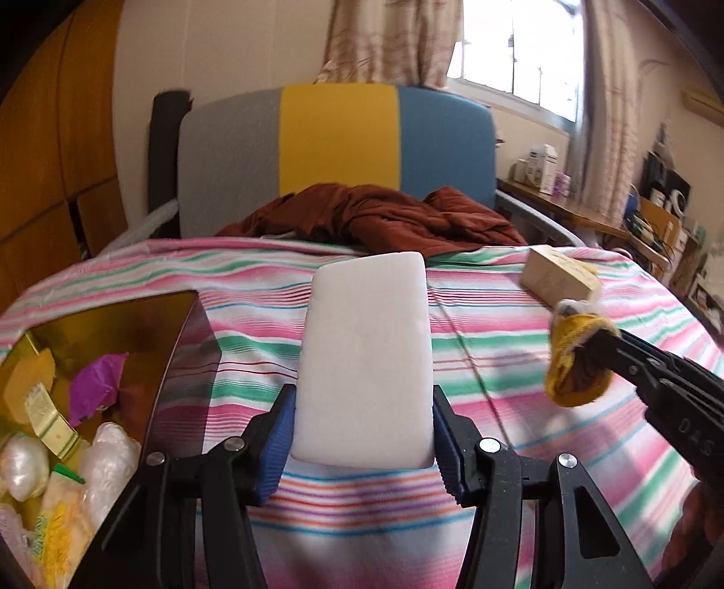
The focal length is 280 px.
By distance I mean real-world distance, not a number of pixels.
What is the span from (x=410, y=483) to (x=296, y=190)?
0.848 m

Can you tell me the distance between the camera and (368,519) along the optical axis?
0.343ft

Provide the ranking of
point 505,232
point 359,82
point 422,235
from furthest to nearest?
point 359,82 > point 505,232 > point 422,235

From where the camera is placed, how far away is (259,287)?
0.263m

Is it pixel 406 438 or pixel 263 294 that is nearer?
pixel 406 438

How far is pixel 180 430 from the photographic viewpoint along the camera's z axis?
4.23 inches

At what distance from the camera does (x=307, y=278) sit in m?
0.269

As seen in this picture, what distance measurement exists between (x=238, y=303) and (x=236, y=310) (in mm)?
10

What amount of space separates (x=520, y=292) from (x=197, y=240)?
449 mm

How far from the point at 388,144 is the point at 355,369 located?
86.0 cm

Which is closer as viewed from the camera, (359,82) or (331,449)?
(331,449)

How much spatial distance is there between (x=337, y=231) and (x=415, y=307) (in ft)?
0.783

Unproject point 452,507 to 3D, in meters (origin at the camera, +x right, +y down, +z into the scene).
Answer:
(0.045, 0.094, 0.107)

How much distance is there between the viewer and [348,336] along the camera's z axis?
0.115 meters

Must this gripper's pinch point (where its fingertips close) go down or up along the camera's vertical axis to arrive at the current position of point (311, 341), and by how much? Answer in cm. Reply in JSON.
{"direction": "up", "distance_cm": 2.4}

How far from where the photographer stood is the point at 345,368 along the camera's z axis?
10.8cm

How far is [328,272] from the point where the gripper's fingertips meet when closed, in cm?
5.9

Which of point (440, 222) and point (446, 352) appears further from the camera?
point (440, 222)

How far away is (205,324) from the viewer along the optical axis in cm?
16.6

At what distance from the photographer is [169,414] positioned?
101 millimetres

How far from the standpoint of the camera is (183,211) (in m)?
0.762

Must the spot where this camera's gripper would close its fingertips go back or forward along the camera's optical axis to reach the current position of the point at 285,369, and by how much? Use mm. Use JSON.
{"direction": "forward", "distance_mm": 52}

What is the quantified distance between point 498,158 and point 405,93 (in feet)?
2.089

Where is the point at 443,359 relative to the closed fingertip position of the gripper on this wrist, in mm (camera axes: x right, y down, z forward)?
(61, -3, 64)

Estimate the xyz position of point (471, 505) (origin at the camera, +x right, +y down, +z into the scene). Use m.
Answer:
(0.032, 0.054, 0.061)

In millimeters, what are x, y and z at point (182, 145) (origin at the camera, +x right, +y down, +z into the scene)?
(-609, -588, 671)

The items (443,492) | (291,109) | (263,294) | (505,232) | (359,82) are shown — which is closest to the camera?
(443,492)
